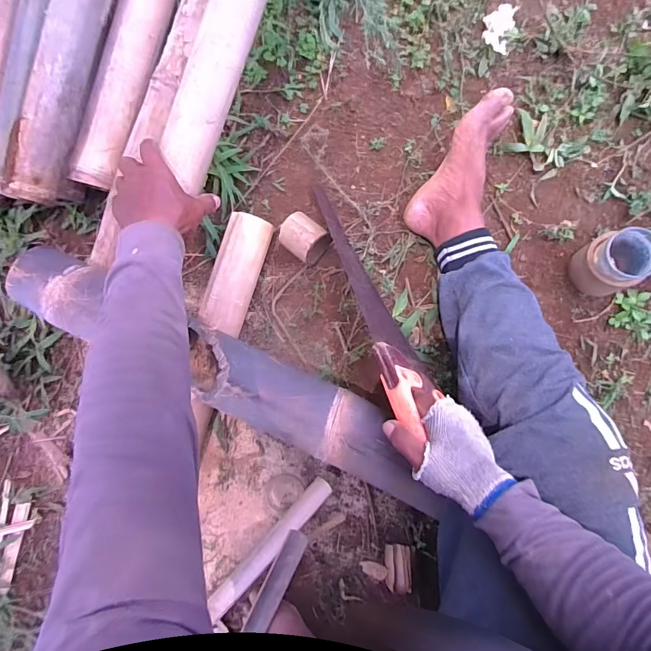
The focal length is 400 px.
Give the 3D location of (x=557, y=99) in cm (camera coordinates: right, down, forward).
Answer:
(36.3, -35.4, 61.8)

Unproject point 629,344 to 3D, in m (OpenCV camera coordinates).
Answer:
(0.448, 0.028, 0.587)

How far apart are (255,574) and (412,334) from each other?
18.06 inches

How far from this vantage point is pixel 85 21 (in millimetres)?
575

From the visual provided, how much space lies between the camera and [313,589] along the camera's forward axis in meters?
0.65

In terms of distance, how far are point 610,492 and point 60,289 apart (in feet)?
2.32

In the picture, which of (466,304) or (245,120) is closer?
(466,304)

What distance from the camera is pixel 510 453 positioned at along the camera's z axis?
1.517 feet

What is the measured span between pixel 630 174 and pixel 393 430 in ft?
1.75

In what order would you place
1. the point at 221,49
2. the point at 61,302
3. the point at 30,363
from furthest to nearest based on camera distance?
the point at 30,363 → the point at 61,302 → the point at 221,49

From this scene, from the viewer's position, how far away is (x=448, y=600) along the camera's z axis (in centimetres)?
49.7

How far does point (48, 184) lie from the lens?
24.01 inches

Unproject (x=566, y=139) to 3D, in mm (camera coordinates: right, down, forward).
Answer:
(373, -289, 613)

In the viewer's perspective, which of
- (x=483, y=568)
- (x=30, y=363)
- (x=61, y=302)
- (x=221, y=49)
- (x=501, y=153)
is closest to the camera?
(x=483, y=568)

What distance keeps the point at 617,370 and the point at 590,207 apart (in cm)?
24.9

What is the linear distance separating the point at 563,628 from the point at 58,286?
69.3 centimetres

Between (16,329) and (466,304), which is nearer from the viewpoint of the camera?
(466,304)

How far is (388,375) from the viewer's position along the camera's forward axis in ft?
1.65

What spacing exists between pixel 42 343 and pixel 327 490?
54.9 centimetres

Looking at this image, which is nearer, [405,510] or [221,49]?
[221,49]

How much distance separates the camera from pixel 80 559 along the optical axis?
0.26m

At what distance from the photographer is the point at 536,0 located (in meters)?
0.61

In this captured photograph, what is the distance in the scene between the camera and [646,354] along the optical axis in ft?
1.91
